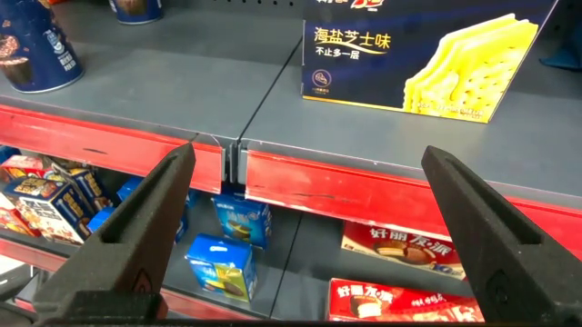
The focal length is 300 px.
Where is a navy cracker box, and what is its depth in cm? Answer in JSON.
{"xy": [421, 57], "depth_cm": 25.4}
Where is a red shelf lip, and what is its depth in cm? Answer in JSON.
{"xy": [125, 150], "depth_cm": 27.4}
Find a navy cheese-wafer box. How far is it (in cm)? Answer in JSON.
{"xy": [51, 207], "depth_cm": 54.6}
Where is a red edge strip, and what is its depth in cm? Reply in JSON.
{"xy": [352, 194], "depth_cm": 23.8}
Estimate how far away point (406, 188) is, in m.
0.225
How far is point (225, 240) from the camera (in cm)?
50.9
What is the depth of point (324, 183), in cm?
24.0
